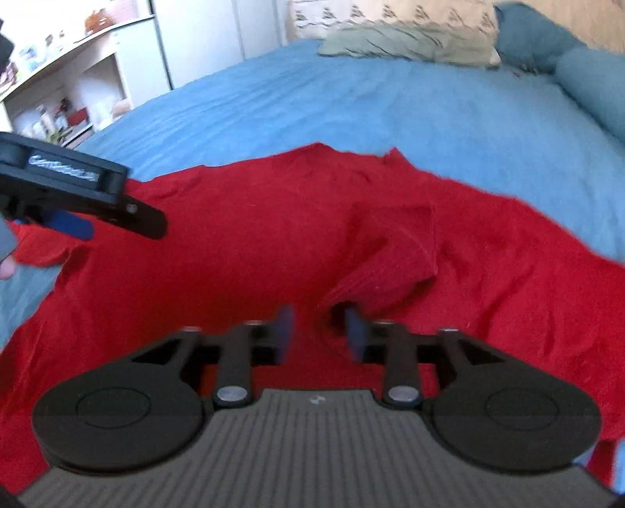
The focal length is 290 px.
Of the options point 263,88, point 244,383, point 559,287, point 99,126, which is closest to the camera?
point 244,383

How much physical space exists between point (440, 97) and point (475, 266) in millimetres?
506

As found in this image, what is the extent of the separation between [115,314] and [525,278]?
29.2 centimetres

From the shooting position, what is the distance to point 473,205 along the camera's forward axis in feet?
0.751

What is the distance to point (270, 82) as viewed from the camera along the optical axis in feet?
2.216

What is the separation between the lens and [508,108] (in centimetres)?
47.8

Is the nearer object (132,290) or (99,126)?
(132,290)

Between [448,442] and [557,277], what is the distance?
0.193m

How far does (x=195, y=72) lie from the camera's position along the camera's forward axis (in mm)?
883

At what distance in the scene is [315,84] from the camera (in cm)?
62.4

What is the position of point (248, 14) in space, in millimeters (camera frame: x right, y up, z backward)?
(-330, 1133, -1019)

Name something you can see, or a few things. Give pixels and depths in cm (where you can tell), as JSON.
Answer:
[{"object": "grey-green pillow", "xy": [410, 43], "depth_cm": 73.0}, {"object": "dark blue bolster", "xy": [585, 78]}]

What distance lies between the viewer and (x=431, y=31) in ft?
2.875

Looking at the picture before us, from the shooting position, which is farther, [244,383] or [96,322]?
[96,322]

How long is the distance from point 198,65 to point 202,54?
2.14 inches

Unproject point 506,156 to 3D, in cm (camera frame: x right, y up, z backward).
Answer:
(24.4, 12.1, -30.2)

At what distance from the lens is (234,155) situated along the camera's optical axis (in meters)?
0.341

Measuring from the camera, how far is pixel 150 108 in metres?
0.593
